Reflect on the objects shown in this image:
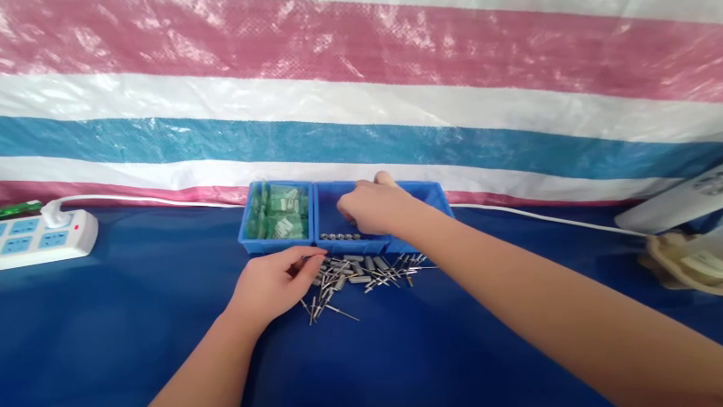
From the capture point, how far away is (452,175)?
48.0 cm

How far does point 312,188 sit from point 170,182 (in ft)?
0.70

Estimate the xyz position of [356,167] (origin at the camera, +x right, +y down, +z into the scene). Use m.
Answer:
(-0.011, -0.068, 0.439)

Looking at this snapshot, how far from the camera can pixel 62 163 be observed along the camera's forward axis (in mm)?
357

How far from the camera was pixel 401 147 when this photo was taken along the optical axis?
424mm

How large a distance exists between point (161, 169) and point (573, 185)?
603mm

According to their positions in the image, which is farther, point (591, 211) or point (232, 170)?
point (591, 211)

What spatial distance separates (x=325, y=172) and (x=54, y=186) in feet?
1.42

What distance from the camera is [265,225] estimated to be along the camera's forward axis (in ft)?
1.26

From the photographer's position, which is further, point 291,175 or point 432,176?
point 432,176

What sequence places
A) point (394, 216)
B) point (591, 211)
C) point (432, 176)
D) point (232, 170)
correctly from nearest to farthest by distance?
1. point (394, 216)
2. point (232, 170)
3. point (432, 176)
4. point (591, 211)

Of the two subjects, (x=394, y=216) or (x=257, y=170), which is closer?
(x=394, y=216)

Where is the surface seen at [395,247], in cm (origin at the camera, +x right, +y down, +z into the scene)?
(4.8, 8.3, 40.6)

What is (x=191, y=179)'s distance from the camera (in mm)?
397

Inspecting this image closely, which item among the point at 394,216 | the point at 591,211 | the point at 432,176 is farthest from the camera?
the point at 591,211

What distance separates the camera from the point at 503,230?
1.836ft

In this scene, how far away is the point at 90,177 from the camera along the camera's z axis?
1.221 feet

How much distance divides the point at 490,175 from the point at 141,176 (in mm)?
519

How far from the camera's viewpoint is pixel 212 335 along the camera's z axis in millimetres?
236

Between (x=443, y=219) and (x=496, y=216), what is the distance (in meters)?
0.28

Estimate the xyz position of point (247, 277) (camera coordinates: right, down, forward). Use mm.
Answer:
(-124, 107, 279)

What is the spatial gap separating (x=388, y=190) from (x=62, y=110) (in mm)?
380

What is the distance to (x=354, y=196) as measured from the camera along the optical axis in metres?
0.36
